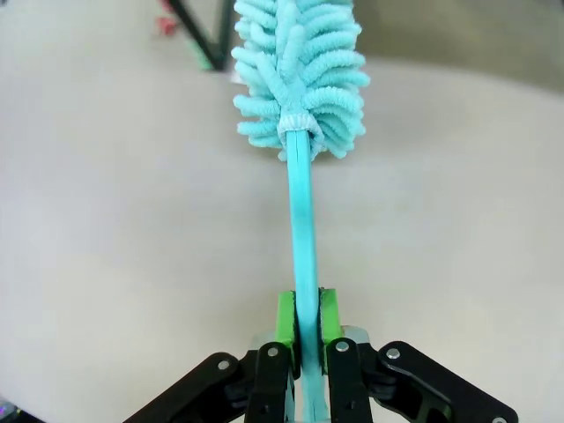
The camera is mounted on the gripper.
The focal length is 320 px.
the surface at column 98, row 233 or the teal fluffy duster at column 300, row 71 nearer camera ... The teal fluffy duster at column 300, row 71
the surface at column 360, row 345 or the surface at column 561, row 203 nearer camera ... The surface at column 360, row 345
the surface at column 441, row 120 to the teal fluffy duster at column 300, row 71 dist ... 153 millimetres
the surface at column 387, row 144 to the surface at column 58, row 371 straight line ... 395 millimetres
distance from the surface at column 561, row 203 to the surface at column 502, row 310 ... 121 millimetres
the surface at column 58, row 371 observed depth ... 256 millimetres
